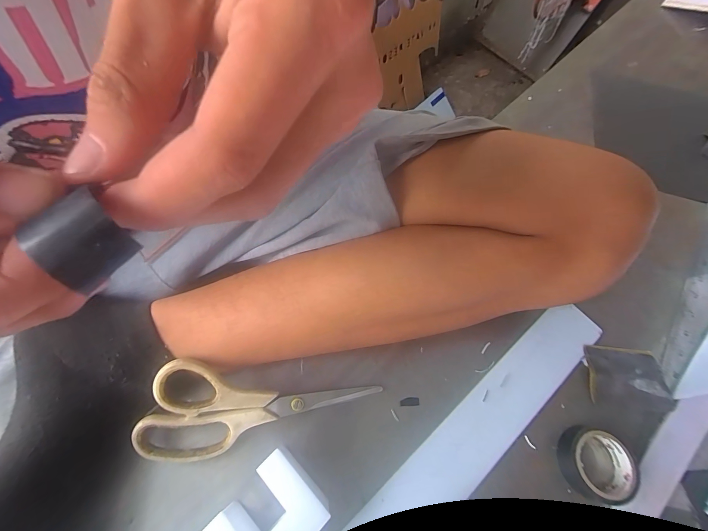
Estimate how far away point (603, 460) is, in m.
0.26
